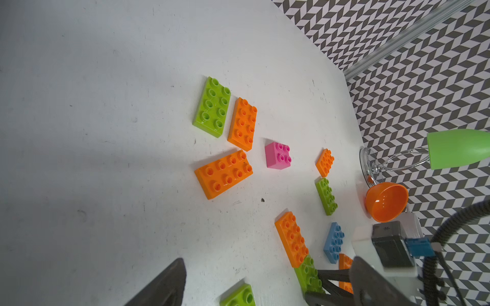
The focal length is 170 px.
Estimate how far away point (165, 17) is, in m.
0.197
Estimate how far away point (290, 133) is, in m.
0.317
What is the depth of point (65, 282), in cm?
10.4
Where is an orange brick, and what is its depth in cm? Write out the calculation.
Pixel: (223, 173)
Edges: (218, 159), (231, 187)
Size in pixels = √((231 − 218)² + (187 − 159)²) = 31 px
Real size ≈ 3.2 cm
Depth = focal length × real size / size in pixels = 170 × 3.2 / 31 = 17.5 cm
